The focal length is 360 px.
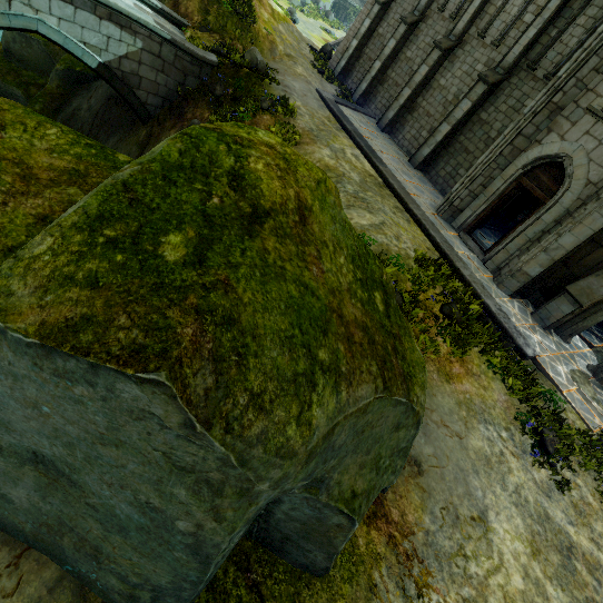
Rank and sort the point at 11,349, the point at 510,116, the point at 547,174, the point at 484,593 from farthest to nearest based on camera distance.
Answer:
the point at 510,116 > the point at 547,174 > the point at 484,593 > the point at 11,349

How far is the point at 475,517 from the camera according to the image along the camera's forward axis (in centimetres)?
638

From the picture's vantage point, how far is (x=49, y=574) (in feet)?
10.9

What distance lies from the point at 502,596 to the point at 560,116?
13.1 meters

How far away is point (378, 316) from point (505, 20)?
58.4 ft

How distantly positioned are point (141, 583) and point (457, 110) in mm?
18993

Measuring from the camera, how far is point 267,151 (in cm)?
367

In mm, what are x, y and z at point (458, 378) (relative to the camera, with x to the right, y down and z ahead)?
(3697, 1828, 8662)

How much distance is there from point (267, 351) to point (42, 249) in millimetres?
1839

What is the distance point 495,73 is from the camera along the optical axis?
15.2 meters

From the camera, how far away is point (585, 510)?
309 inches

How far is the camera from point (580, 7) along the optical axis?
13299 millimetres

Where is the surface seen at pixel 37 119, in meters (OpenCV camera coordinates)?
(-3.51, -2.41, 4.51)

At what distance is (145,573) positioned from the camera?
10.4 feet

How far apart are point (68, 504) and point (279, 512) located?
6.95 ft

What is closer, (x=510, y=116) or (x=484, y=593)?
(x=484, y=593)

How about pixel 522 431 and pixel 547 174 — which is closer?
pixel 522 431

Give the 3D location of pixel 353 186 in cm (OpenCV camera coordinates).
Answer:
(181, -411, 1280)

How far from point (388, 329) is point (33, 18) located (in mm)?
15205

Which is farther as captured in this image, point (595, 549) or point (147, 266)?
point (595, 549)

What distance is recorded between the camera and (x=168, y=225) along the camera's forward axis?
9.21 ft

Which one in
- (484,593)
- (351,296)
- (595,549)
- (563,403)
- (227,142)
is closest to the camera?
(227,142)

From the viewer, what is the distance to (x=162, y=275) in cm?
255
